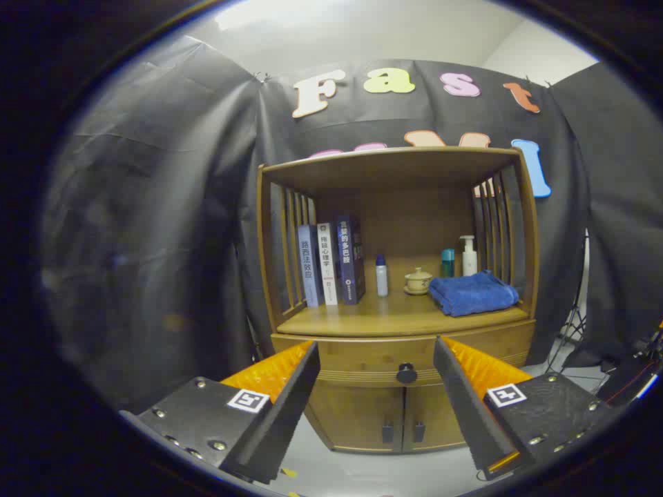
Measured point to point, the wooden cabinet near (x=399, y=345) and the point at (x=369, y=359) are 6.8 cm apart.
The wooden cabinet near (x=399, y=345) sits 36.5 cm from the camera.
From the lens, the point at (x=338, y=340) is about 39.8 cm away.
As far as I can tell, the point at (x=369, y=359) is 38.1 cm from the camera.
From where the picture was taken, the point at (x=478, y=114) is about 64.7 cm away.
